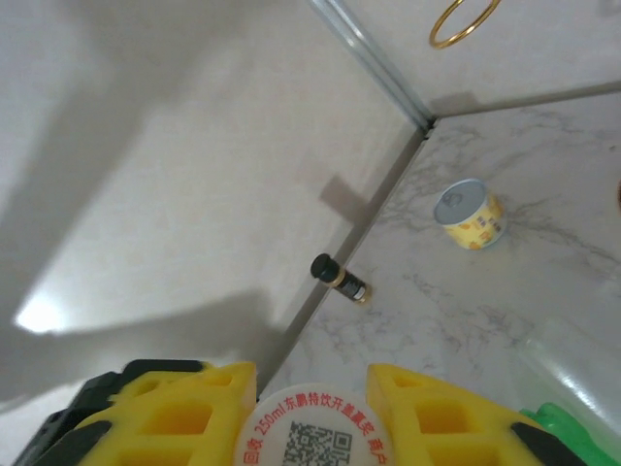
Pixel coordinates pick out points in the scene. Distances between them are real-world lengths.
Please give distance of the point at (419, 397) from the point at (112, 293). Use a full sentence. The actual distance between the point at (419, 397) and the point at (112, 293) is close to 61.5 centimetres.
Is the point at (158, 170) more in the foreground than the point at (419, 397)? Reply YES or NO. NO
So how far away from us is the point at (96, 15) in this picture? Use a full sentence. The camera sees the point at (96, 15) at a depth of 52.4 centimetres.
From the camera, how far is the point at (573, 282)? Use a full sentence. The camera sees the point at (573, 282) at a depth of 39.4 centimetres.
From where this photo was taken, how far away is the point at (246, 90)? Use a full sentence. The estimated depth of the point at (246, 90) from the camera is 64.3 centimetres.
